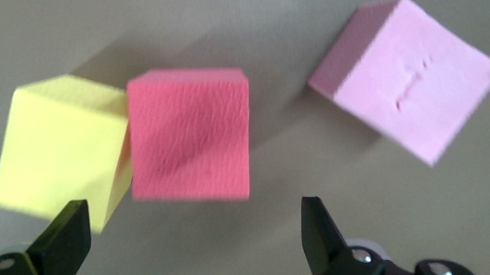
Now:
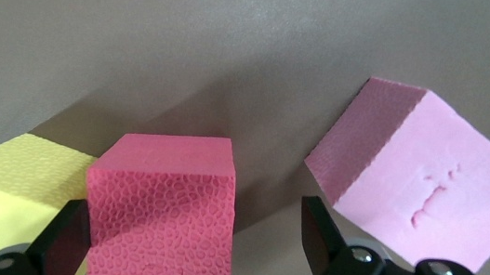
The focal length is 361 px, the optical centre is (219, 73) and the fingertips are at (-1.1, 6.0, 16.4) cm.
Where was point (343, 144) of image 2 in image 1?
[339, 57]
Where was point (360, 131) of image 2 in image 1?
[351, 44]
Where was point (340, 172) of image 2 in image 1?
[337, 75]
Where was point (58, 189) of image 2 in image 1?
[105, 106]
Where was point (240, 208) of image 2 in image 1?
[255, 128]
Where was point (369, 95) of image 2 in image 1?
[357, 19]
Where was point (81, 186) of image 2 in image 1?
[121, 105]
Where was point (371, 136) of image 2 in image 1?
[360, 43]
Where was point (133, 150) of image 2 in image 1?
[164, 72]
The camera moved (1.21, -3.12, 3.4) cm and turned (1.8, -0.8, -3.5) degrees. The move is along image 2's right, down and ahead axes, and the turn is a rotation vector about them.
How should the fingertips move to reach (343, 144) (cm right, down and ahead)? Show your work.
Match in image 1: (339, 57)
Lens distortion: small
Corrected for the turn = (339, 57) rotated by (-1.8, 0.8, 3.5) degrees = (345, 76)
Parallax in y = 76 − 144 = -68 px
Pixels from centre = 76 − 73 = 3 px
Depth = (focal length × move down − pixels from centre × move ahead) / parallax = (361 × (-3.12) − 3 × 3.4) / (-68) = (-1126.32 − 10.2) / (-68) = -1136.52 / (-68) = 16.7 cm
Right of the camera = (x − centre x) × depth / focal length = (343 − 219) × 16.7 / 361 = 5.7 cm
Down from the camera = (y − centre y) × depth / focal length = (144 − 73) × 16.7 / 361 = 3.3 cm
Offset = (right, down, depth) − fingertips = (5.7, 3.3, 16.7) − (-1.1, 6.0, 16.4) = (6.8, -2.7, 0.3) cm
Is that point where the fingertips would close? no
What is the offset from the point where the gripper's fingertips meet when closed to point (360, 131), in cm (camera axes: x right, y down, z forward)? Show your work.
Match in image 1: (351, 44)
Lens distortion: small
Corrected for the turn = (351, 44) rotated by (-1.8, 0.8, 3.5) degrees = (358, 64)
Parallax in y = 64 − 131 = -67 px
Pixels from centre = 64 − 73 = -9 px
Depth = (focal length × move down − pixels from centre × move ahead) / parallax = (361 × (-3.12) − (-9) × 3.4) / (-67) = (-1126.32 − (-30.6)) / (-67) = -1095.72 / (-67) = 16.4 cm
Right of the camera = (x − centre x) × depth / focal length = (360 − 219) × 16.4 / 361 = 6.4 cm
Down from the camera = (y − centre y) × depth / focal length = (131 − 73) × 16.4 / 361 = 2.6 cm
Offset = (right, down, depth) − fingertips = (6.4, 2.6, 16.4) − (-1.1, 6.0, 16.4) = (7.5, -3.4, 0.0) cm
Is that point where the fingertips would close? no
